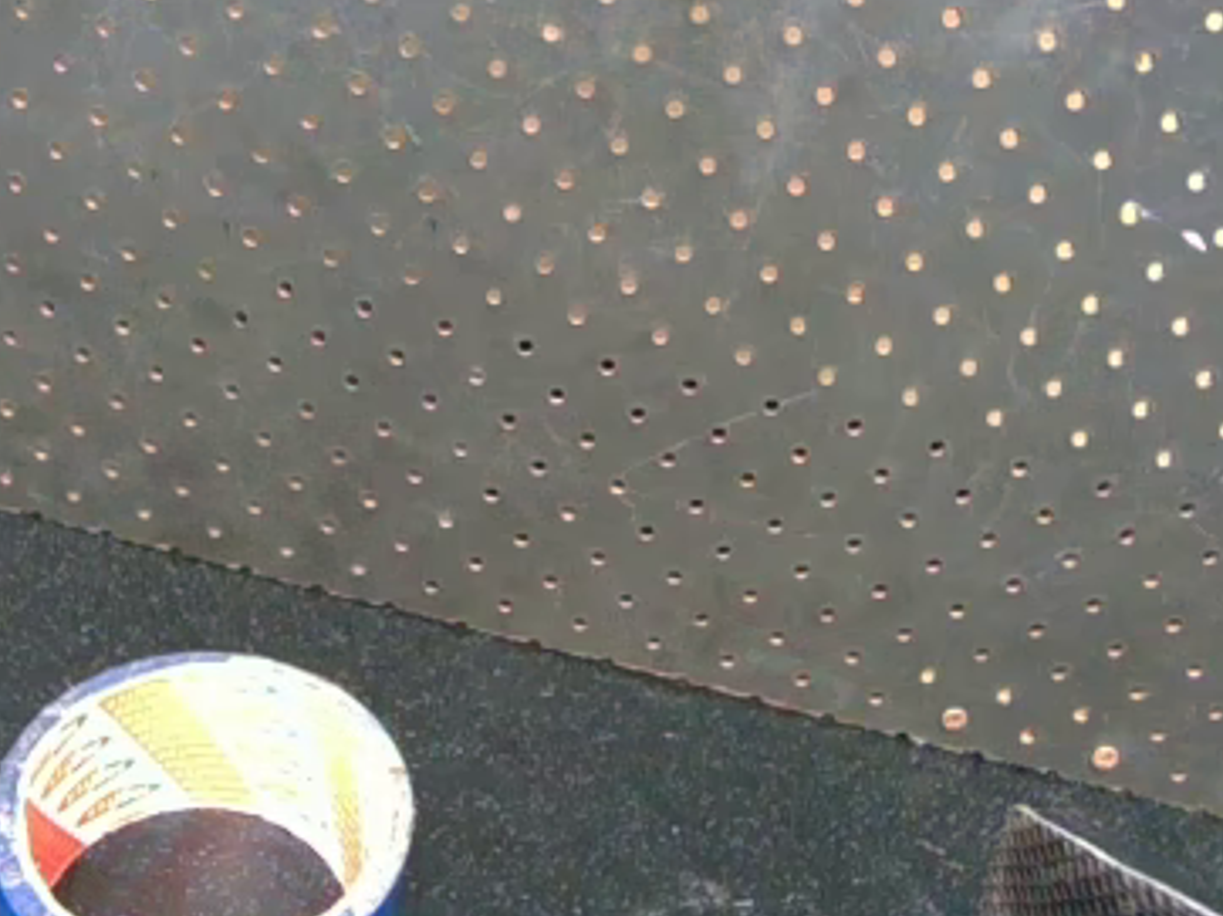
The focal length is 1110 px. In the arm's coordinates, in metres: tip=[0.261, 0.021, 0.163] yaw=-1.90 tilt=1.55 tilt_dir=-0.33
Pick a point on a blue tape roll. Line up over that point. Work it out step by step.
Blue tape roll: at (207, 883)
Going straight down, the gripper lands: below the image
Gap right in the image ≈ -0.040 m
Gap up in the image ≈ 0.118 m
Image right, in the arm's axes = (cos(yaw), sin(yaw)) = (cos(-1.90), sin(-1.90)) = (-0.323, -0.946)
Image up, in the arm's axes = (-sin(yaw), cos(yaw)) = (0.946, -0.323)
Move = gap right × image right + gap up × image up = -0.040 × (-0.323, -0.946) + 0.118 × (0.946, -0.323) = (0.125, 0.000) m
Target = tip + move = (0.261, 0.021) + (0.125, 0.000) = (0.386, 0.021) m
Length of the move = √(0.125² + 0.000²) = 0.125 m
Already lined up (within 0.02 m)? 0.125 ≥ 0.02, so no
